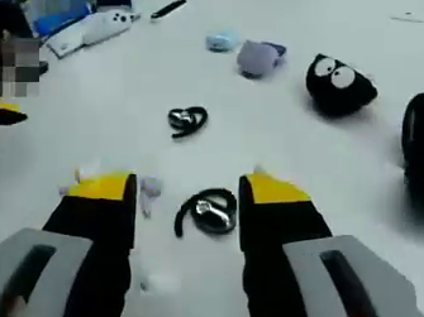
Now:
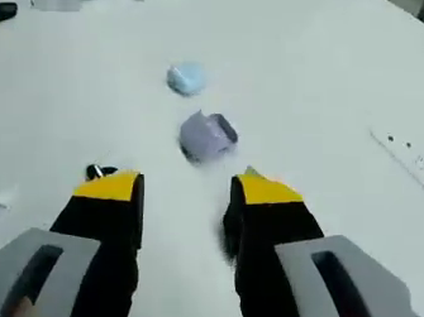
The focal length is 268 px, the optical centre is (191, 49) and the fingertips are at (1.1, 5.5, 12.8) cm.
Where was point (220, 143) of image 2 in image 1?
[272, 57]
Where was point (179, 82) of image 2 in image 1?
[220, 43]
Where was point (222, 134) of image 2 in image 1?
[272, 50]
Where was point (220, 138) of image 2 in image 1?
[271, 53]
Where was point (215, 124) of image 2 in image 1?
[266, 45]
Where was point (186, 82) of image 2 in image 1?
[227, 40]
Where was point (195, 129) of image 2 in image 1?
[252, 53]
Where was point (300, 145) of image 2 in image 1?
[340, 41]
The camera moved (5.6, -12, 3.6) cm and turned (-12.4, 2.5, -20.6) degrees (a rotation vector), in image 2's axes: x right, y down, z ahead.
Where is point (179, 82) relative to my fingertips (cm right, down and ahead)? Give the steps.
In image 1: (220, 43)
Lens distortion: small
With the camera's turn undone = (220, 43) rotated by (12.4, -2.5, 20.6) degrees = (220, -6)
Disparity in y = -6 − 82 = -88 px
Pixels from centre = -6 − 49 = -55 px
Depth = (focal length × move down − pixels from centre × move ahead) / disparity = (268 × (-12) − (-55) × 3.6) / (-88) = (-3216 − (-198)) / (-88) = -3018 / (-88) = 34.3 cm
Right of the camera = (x − centre x) × depth / focal length = (179 − 191) × 34.3 / 268 = -1.5 cm
Down from the camera = (y − centre y) × depth / focal length = (82 − 49) × 34.3 / 268 = 4.2 cm
From the fingertips = (right, down, depth) − fingertips = (-1.5, 4.2, 34.3) − (1.1, 5.5, 12.8) = (-2.6, -1.3, 21.5) cm
Between the fingers? no
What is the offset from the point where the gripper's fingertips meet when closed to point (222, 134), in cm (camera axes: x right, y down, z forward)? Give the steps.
In image 1: (272, 50)
Lens distortion: small
With the camera's turn undone = (272, 50) rotated by (12.4, -2.5, 20.6) degrees = (265, 19)
Disparity in y = 19 − 134 = -115 px
Pixels from centre = 19 − 49 = -30 px
Depth = (focal length × move down − pixels from centre × move ahead) / disparity = (268 × (-12) − (-30) × 3.6) / (-115) = (-3216 − (-108)) / (-115) = -3108 / (-115) = 27.0 cm
Right of the camera ≈ 3.2 cm
Down from the camera ≈ 9.0 cm
From the fingertips = (right, down, depth) − fingertips = (3.2, 9.0, 27.0) − (1.1, 5.5, 12.8) = (2.1, 3.5, 14.2) cm
Between the fingers? no
